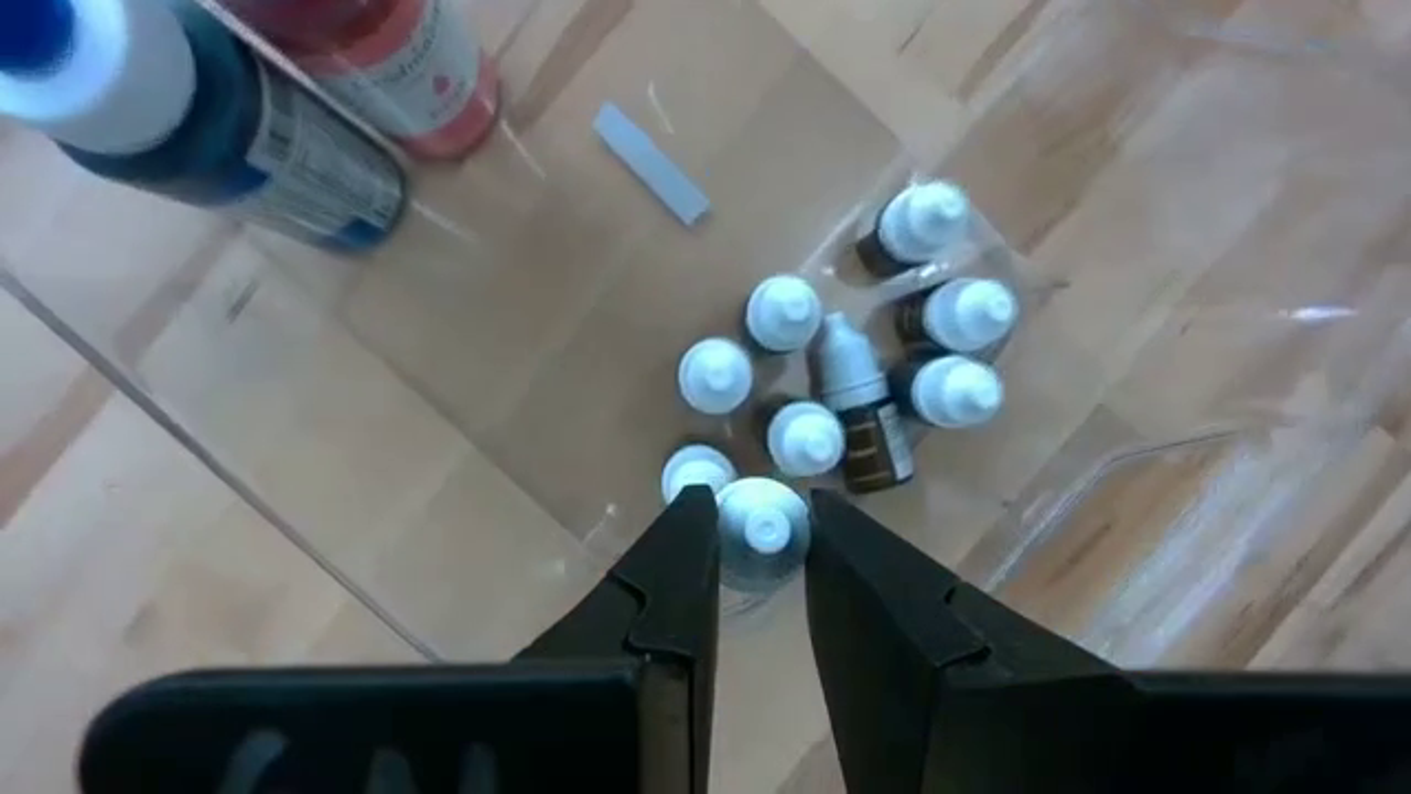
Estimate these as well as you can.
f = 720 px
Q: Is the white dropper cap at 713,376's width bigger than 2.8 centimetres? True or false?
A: False.
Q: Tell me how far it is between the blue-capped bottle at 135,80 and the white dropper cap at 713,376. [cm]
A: 11.4 centimetres.
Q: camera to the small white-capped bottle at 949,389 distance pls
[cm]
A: 16.8 centimetres.
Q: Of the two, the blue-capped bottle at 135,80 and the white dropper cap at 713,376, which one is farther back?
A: The white dropper cap.
